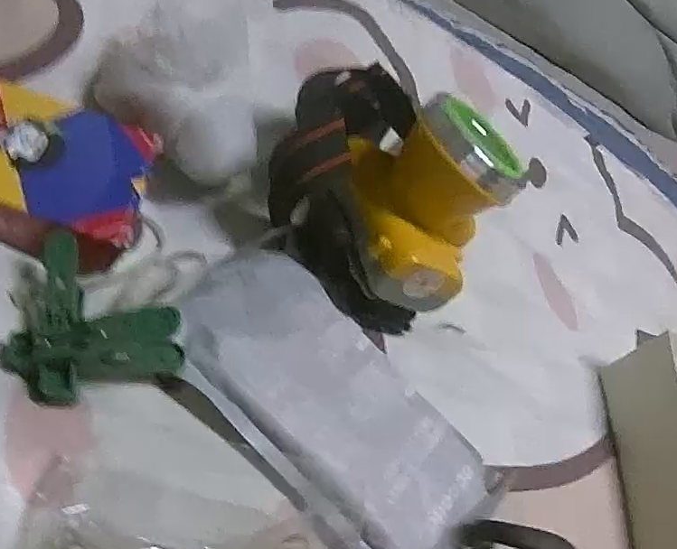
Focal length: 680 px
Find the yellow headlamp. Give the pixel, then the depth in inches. [418, 198], 10.4 inches
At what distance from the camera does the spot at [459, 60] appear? 15.6 inches.
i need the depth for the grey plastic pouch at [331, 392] 8.8 inches.
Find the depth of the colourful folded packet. 8.1 inches.
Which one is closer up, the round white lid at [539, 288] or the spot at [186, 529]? I don't see any round white lid in this image.
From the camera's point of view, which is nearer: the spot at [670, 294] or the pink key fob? I don't see any pink key fob in this image.
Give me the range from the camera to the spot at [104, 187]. 8.5 inches.
